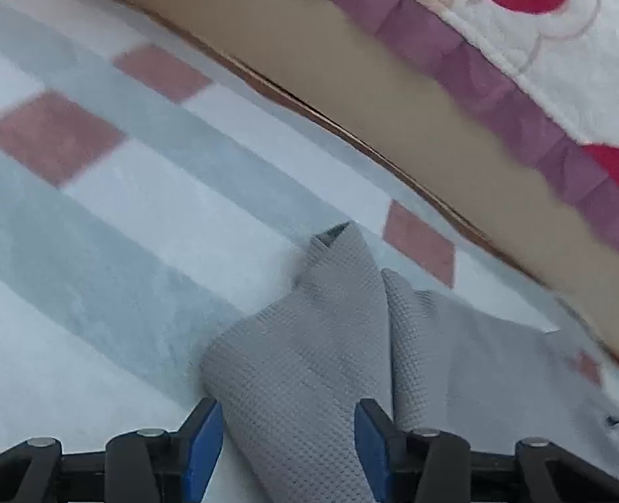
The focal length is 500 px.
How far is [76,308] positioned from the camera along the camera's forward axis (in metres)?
0.199

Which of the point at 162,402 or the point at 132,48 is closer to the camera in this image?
the point at 162,402

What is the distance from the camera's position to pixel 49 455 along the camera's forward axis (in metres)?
0.083

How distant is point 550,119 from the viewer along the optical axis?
0.383 meters

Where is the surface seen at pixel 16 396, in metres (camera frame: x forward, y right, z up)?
(0.159, -0.110, -0.053)

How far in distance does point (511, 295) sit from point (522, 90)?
0.582ft

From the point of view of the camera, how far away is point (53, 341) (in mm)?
183

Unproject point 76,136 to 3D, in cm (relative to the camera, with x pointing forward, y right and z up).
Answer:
(26.8, -13.6, 7.0)

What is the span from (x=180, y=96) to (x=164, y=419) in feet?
0.813

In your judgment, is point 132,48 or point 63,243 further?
point 132,48

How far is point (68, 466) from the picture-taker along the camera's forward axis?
0.087 m

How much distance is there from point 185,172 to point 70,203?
81 mm

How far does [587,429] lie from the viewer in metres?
0.325

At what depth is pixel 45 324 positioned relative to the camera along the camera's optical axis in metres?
0.185

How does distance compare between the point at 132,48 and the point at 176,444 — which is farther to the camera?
the point at 132,48

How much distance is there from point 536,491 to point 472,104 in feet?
1.241

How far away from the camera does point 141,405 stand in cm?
18.6
